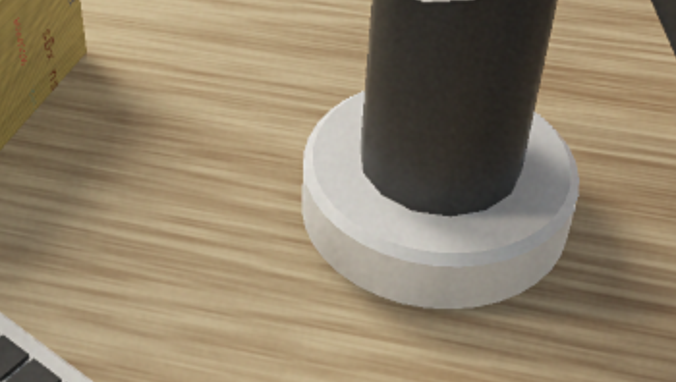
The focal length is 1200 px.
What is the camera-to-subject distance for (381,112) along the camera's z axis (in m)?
0.502

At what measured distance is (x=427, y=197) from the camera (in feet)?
1.690

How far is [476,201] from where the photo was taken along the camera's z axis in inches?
20.42

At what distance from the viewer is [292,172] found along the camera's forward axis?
58.6 centimetres

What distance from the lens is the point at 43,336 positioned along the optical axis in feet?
1.663

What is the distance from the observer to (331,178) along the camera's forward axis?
534 mm

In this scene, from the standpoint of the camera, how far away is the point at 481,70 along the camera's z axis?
1.530 ft

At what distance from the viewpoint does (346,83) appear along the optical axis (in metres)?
0.636
